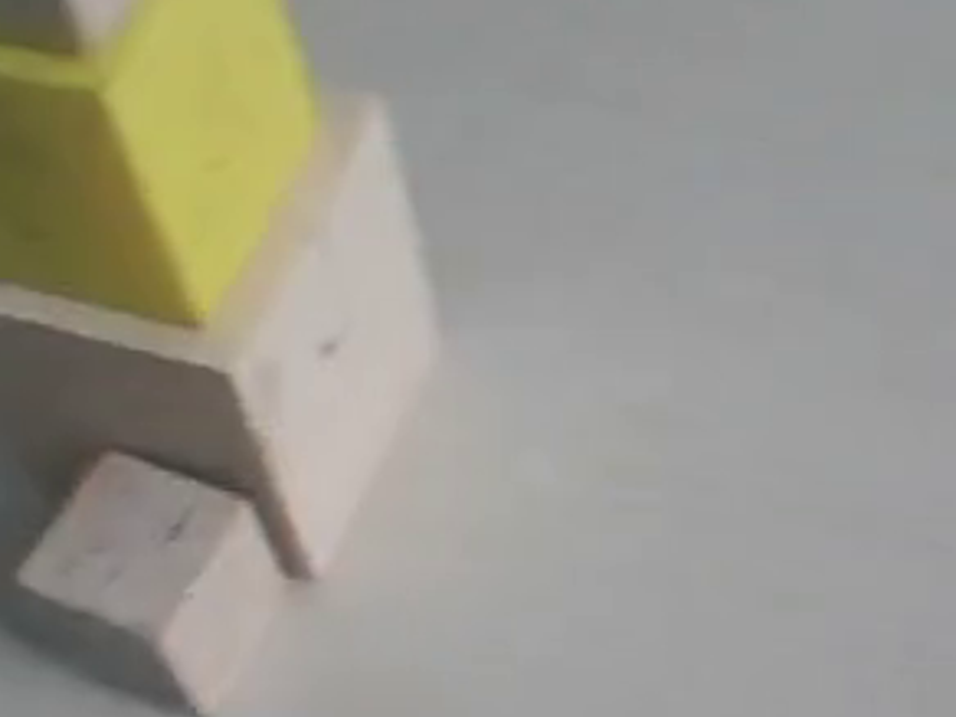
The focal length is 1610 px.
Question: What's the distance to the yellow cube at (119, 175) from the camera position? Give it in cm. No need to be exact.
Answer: 29 centimetres

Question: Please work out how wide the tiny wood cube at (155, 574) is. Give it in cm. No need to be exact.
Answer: 5 centimetres

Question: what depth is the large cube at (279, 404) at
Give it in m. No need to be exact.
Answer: 0.34 metres

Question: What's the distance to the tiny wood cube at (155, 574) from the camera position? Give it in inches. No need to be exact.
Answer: 14 inches

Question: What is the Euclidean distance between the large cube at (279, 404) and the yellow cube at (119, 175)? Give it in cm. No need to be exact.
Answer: 6 centimetres

